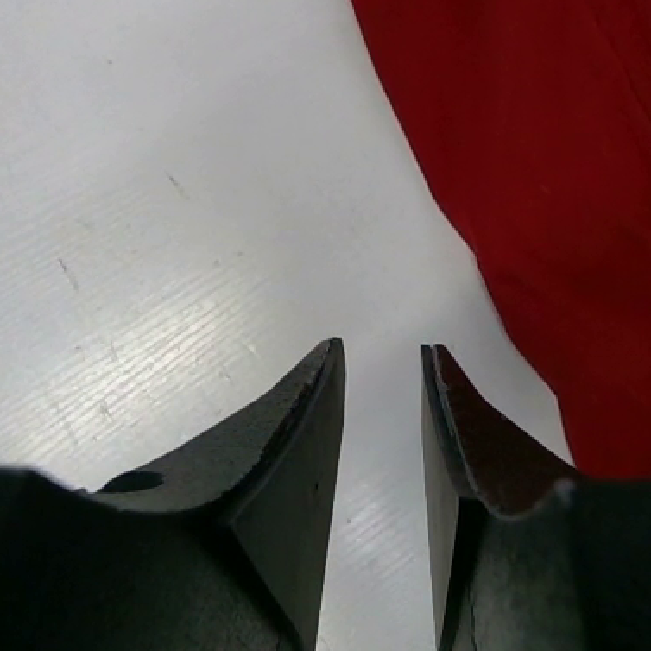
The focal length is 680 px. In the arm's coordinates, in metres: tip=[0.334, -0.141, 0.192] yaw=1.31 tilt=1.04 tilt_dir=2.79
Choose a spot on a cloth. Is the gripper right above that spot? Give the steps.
Cloth: at (629, 154)
Going straight down, the gripper lands at: (339, 367)
Error right in the picture ≈ 0.144 m
Error up in the picture ≈ 0.111 m
Picture right, in the arm's axes = (cos(yaw), sin(yaw)) = (cos(1.31), sin(1.31)) = (0.258, 0.966)
Picture up, in the arm's axes = (-sin(yaw), cos(yaw)) = (-0.966, 0.258)
Move = error right × picture right + error up × picture up = 0.144 × (0.258, 0.966) + 0.111 × (-0.966, 0.258) = (-0.070, 0.168) m
Goal = tip + move = (0.334, -0.141) + (-0.070, 0.168) = (0.264, 0.027) m
Length of the move = √((-0.070)² + 0.168²) = 0.182 m
Lined up (within 0.02 m)? 0.182 ≥ 0.02, so no
